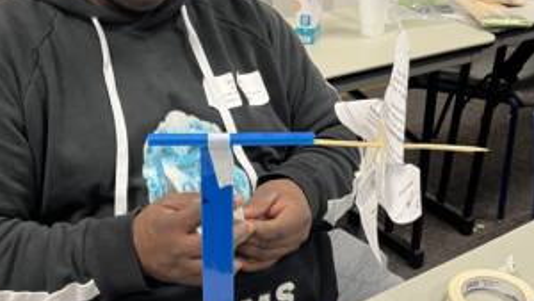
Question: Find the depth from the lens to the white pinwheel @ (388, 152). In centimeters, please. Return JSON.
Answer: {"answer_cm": 78.4}

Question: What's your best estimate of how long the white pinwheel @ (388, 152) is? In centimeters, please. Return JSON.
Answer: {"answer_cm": 19.3}

